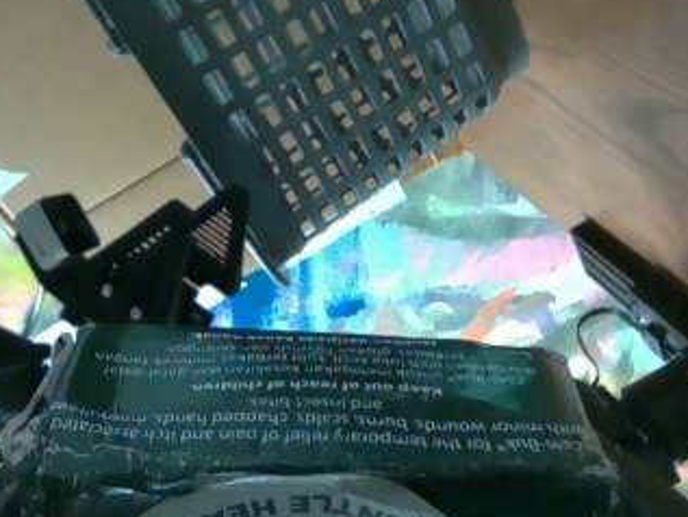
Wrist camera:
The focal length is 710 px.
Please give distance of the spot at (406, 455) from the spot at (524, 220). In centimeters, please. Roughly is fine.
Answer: 112
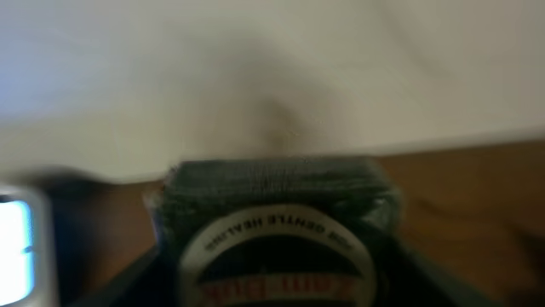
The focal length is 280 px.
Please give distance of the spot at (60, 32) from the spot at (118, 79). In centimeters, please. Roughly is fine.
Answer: 4
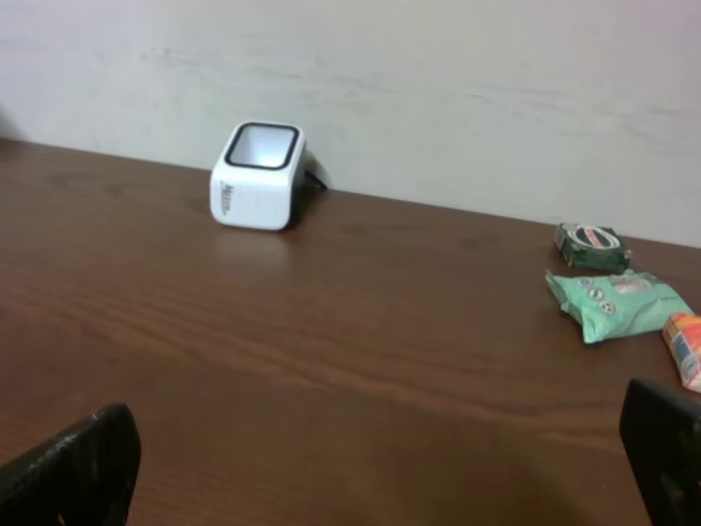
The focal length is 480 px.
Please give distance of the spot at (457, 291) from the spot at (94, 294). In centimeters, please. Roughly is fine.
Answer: 32
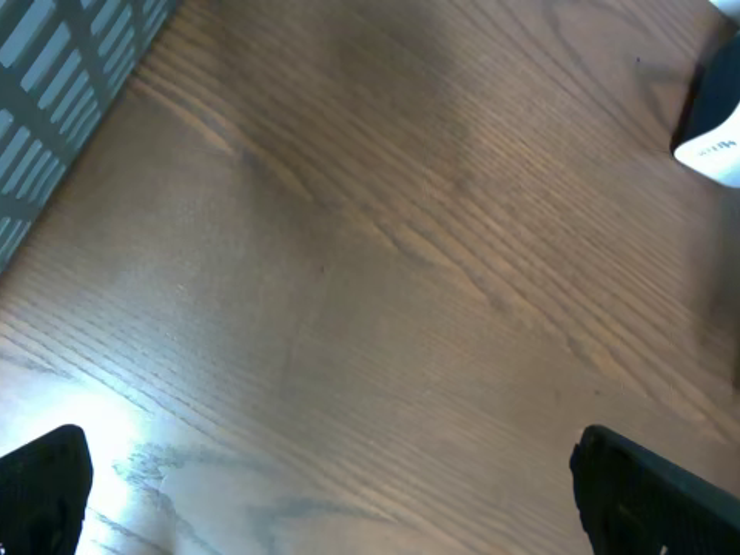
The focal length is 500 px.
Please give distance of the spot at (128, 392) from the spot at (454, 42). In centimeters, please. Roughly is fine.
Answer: 36
